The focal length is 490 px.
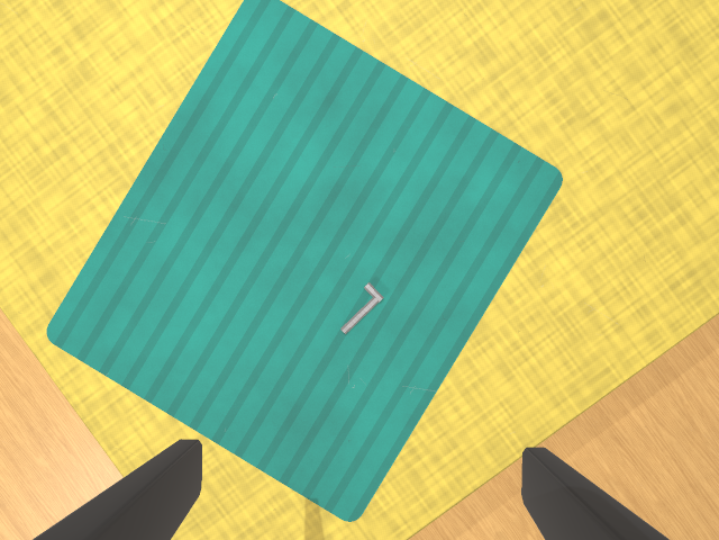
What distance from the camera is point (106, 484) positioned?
1.02m

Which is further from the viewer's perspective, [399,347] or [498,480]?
[498,480]

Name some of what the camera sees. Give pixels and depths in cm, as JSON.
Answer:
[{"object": "hex key", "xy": [363, 309], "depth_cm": 33.2}]

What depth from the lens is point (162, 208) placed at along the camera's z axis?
0.34m

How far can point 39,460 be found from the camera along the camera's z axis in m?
1.02

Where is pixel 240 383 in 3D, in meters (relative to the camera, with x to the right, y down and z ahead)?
(-0.082, 0.078, 0.337)

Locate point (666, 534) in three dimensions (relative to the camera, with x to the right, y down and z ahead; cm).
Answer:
(63.6, 54.8, 101.5)

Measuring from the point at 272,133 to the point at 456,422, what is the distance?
0.24 metres

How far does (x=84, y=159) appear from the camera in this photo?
338 millimetres

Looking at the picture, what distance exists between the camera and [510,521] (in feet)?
3.33

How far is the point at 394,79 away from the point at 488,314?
0.569 ft

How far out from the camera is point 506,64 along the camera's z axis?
13.26 inches

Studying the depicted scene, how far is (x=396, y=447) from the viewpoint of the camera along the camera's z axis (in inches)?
13.27

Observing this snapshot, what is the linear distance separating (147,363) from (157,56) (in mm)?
211

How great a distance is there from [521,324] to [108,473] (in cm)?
100.7

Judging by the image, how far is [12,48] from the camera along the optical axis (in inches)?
13.31

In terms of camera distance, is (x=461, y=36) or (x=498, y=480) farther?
(x=498, y=480)

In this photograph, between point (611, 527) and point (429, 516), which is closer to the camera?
point (611, 527)
